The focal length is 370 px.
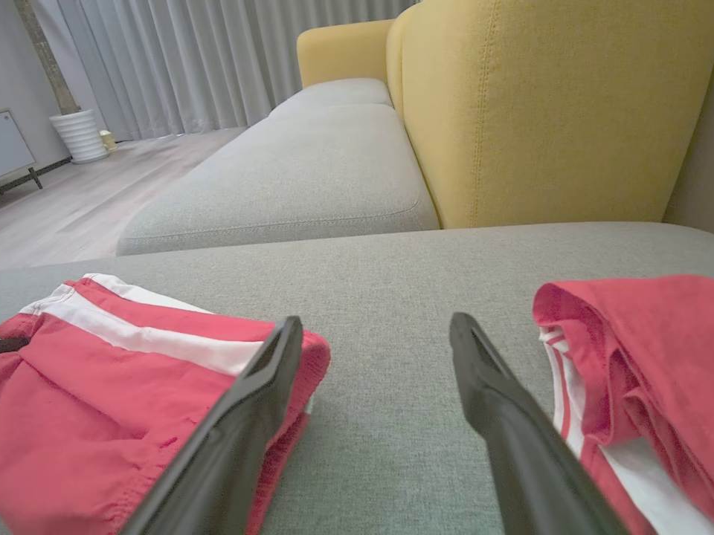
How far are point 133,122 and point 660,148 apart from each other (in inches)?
170.63

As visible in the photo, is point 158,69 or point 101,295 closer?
point 101,295

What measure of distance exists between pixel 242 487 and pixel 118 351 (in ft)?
0.721

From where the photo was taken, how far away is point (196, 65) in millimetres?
3463

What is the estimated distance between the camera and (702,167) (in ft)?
1.496

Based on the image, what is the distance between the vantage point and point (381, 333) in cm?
25.7

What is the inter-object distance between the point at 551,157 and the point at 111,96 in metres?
4.320

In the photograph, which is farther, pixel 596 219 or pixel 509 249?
pixel 596 219

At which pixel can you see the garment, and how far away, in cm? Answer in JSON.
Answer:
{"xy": [94, 400], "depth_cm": 20.2}

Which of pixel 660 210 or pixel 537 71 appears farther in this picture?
pixel 660 210

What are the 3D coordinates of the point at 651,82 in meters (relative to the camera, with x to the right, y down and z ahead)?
(0.341, -0.216, 0.417)

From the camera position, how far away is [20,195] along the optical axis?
243.5cm

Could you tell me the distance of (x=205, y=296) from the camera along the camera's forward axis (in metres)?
0.328

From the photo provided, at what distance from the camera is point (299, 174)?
2.276 feet

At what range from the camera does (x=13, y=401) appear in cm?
20.7

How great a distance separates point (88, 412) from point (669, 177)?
0.666 meters

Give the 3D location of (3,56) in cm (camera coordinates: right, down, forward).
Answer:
(-247.4, -147.9, 261.9)

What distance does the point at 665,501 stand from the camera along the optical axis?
0.129m
